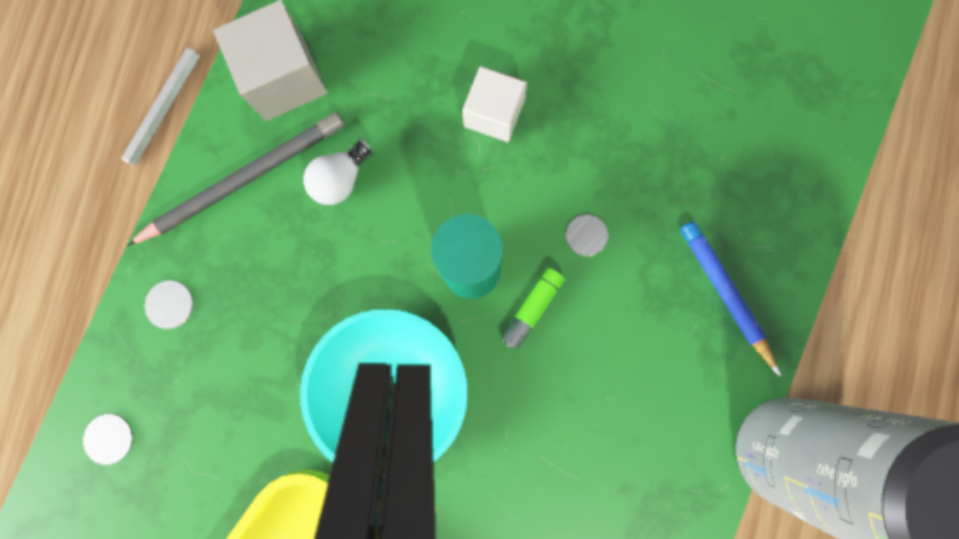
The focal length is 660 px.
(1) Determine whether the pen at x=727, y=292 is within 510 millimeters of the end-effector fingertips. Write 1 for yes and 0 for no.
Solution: 1
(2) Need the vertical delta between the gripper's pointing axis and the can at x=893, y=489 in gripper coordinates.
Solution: Roughly 73 millimeters down.
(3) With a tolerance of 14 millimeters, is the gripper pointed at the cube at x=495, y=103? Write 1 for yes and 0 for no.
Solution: 0
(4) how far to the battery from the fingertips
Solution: 209 millimeters from the fingertips.
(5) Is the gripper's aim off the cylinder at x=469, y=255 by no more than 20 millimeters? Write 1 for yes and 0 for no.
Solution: 0
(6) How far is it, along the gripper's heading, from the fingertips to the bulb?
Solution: 213 millimeters in the pointing direction.
